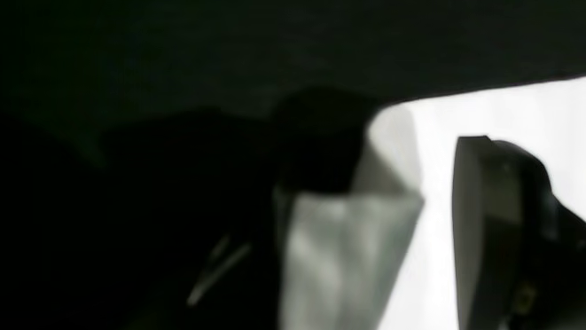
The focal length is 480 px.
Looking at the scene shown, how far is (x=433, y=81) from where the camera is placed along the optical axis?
0.128 m

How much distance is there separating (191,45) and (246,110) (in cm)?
1.7

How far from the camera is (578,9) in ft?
0.475

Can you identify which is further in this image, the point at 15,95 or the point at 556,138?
the point at 556,138

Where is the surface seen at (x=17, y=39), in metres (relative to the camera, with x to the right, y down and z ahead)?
(-0.047, -0.021, 0.099)

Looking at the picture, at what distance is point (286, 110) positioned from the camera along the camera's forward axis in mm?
115

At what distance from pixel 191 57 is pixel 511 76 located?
0.293 ft

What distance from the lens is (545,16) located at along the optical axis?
0.461 ft

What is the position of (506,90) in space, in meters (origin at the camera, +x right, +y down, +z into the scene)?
(0.063, -0.023, 0.136)

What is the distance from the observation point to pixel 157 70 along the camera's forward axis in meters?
0.106

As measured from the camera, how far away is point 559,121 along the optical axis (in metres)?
0.141

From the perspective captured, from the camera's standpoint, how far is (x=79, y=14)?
0.102 meters

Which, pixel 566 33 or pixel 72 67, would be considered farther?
pixel 566 33

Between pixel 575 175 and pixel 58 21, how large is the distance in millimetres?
142

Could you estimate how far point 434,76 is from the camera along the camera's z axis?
5.04 inches

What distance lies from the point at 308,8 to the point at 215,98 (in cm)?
3.0

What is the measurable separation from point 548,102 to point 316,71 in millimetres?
77

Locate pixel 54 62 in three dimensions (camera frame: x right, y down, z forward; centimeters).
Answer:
(-4.2, -1.8, 10.0)

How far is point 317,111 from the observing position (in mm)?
118

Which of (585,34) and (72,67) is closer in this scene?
(72,67)
